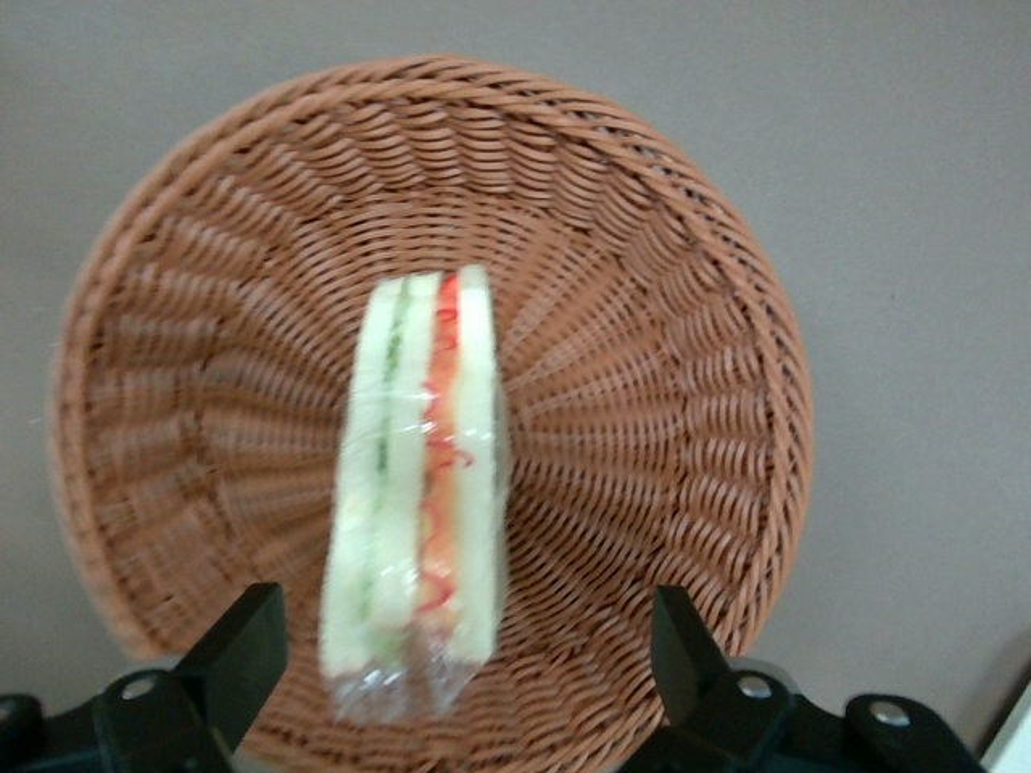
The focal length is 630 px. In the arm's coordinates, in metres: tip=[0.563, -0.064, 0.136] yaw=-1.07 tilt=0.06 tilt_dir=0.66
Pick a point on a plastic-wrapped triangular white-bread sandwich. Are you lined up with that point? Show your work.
Plastic-wrapped triangular white-bread sandwich: at (416, 491)
Where the gripper would land: (478, 569)
Error right in the image ~ -0.019 m
Error up in the image ~ 0.020 m
Image right, in the arm's axes = (cos(yaw), sin(yaw)) = (cos(-1.07), sin(-1.07)) = (0.480, -0.877)
Image up, in the arm's axes = (-sin(yaw), cos(yaw)) = (0.877, 0.480)
Move = error right * image right + error up * image up = -0.019 * (0.480, -0.877) + 0.020 * (0.877, 0.480) = (0.008, 0.026) m
Target = tip + move = (0.563, -0.064) + (0.008, 0.026) = (0.571, -0.038) m
Distance to move = sqrt(0.008**2 + 0.026**2) = 0.027 m
Lined up (within 0.02 m)? 0.027 >= 0.02, so no
